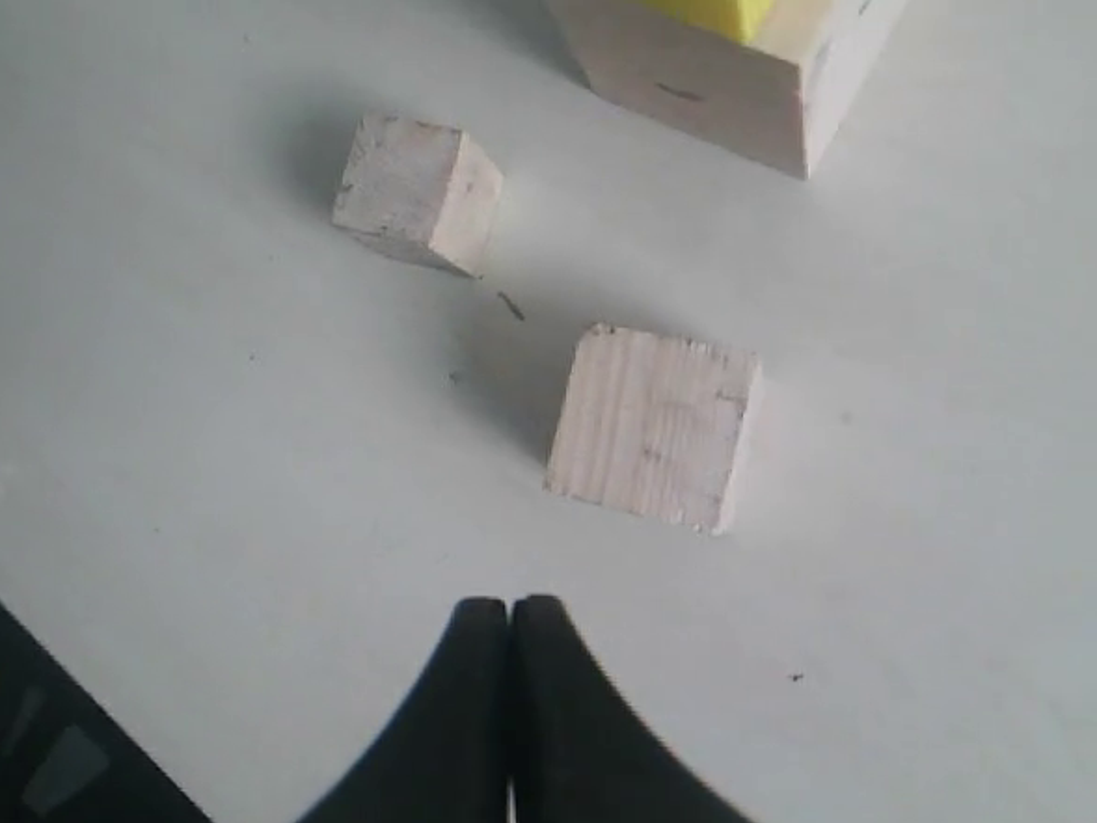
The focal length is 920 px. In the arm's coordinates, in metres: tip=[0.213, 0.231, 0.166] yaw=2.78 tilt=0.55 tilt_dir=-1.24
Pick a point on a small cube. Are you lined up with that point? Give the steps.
Small cube: pixel (419, 194)
Going straight down, the gripper lands at: (701, 549)
Gap right in the image ≈ -0.087 m
Gap up in the image ≈ 0.114 m
Image right, in the arm's axes = (cos(yaw), sin(yaw)) = (cos(2.78), sin(2.78)) = (-0.935, 0.354)
Image up, in the arm's axes = (-sin(yaw), cos(yaw)) = (-0.354, -0.935)
Move = gap right * image right + gap up * image up = -0.087 * (-0.935, 0.354) + 0.114 * (-0.354, -0.935) = (0.041, -0.137) m
New position = tip + move = (0.213, 0.231) + (0.041, -0.137) = (0.254, 0.094) m
Distance to move = sqrt(0.041^2 + (-0.137)^2) = 0.143 m
Lined up (within 0.02 m)? 0.143 >= 0.02, so no
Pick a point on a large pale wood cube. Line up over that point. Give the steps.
Large pale wood cube: pixel (771, 97)
Going straight down, the gripper lands at: (701, 549)
Gap right in the image ≈ 0.023 m
Gap up in the image ≈ 0.125 m
Image right, in the arm's axes = (cos(yaw), sin(yaw)) = (cos(2.78), sin(2.78)) = (-0.935, 0.354)
Image up, in the arm's axes = (-sin(yaw), cos(yaw)) = (-0.354, -0.935)
Move = gap right * image right + gap up * image up = 0.023 * (-0.935, 0.354) + 0.125 * (-0.354, -0.935) = (-0.066, -0.109) m
New position = tip + move = (0.213, 0.231) + (-0.066, -0.109) = (0.147, 0.122) m
Distance to move = sqrt((-0.066)^2 + (-0.109)^2) = 0.127 m
Lined up to begin with (within 0.02 m)? 0.127 >= 0.02, so no
